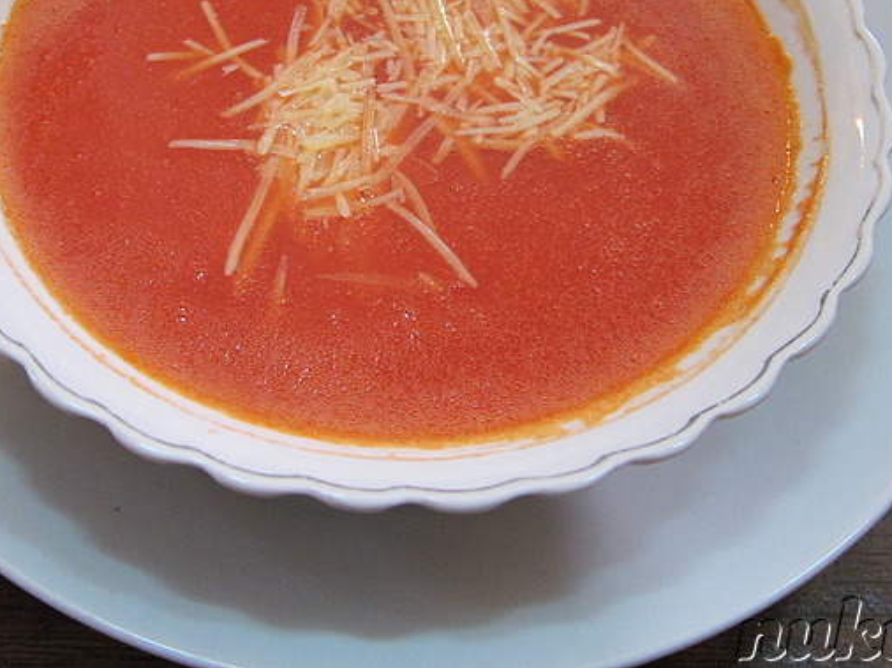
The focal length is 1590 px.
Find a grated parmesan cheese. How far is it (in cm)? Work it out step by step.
Location: (418, 80)
Edge pixels: (175, 143), (619, 27)
Apparent size = √((619 - 175)² + (143 - 27)²) = 459 px
Real size ≈ 8.1 cm
Distance = focal length × real size / apparent size = 1590 × 8.1 / 459 = 28.1 cm
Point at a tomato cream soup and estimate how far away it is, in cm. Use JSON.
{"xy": [388, 131], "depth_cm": 27.4}
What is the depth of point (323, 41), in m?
0.29
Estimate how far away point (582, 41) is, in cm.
28.9
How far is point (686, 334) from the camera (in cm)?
25.3
